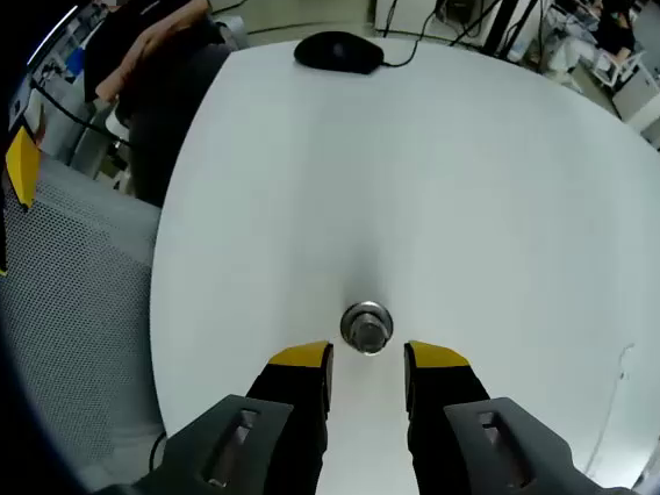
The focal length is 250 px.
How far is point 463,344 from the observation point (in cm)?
16.8

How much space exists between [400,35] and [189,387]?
2.03 meters

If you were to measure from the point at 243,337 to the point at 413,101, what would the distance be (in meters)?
0.28

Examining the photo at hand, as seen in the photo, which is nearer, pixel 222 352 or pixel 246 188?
pixel 222 352

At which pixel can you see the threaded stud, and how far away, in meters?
(367, 325), 0.117 meters

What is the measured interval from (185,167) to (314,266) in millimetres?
191

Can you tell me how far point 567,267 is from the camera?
163mm

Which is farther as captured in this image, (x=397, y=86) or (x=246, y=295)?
(x=397, y=86)

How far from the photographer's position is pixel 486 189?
19.1cm

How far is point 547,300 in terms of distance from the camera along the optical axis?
0.530 feet

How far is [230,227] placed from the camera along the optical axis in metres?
0.21

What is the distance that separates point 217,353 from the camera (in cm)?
19.0

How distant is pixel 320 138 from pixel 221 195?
111mm

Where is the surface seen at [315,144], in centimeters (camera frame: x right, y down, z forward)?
(-1.6, -9.7, 21.9)

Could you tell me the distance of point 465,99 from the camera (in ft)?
0.70

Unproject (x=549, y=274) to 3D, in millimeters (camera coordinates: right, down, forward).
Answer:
(209, 31, 166)

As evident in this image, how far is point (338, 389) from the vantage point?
0.569 ft
